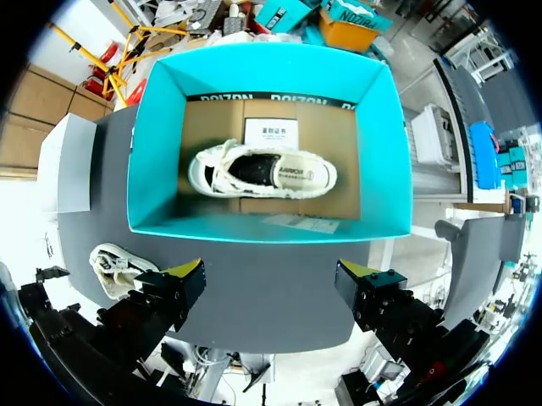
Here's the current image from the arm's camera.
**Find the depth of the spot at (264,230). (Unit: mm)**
About 229 millimetres.

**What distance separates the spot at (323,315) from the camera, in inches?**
Its depth is about 14.0 inches.

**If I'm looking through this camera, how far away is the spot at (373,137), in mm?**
285 millimetres.

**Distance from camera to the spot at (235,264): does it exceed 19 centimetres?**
Yes

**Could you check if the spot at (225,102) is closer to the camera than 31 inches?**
Yes

